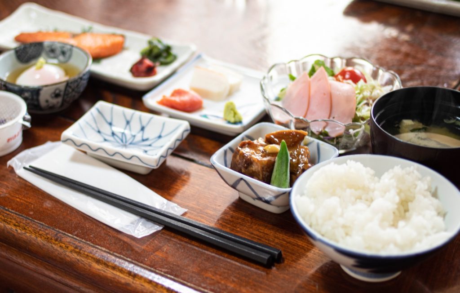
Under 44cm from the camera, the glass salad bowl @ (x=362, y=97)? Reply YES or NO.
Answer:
NO
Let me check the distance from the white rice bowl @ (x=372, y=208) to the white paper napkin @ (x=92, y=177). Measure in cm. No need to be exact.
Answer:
25cm
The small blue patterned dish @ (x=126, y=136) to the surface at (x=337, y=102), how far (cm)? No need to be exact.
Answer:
20cm
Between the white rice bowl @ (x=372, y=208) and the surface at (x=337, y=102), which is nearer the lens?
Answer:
the white rice bowl @ (x=372, y=208)
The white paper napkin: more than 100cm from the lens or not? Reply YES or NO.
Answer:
NO
